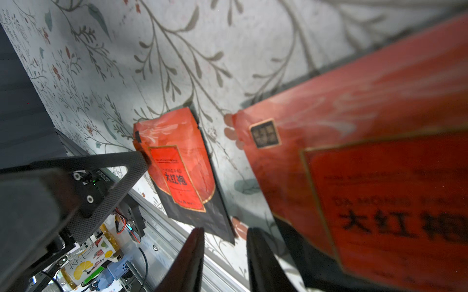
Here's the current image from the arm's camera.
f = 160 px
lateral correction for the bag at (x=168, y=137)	Left.
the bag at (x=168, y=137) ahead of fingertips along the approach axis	3 cm.
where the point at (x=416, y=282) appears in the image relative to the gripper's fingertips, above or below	Below.
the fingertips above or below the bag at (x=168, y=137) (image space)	Below.
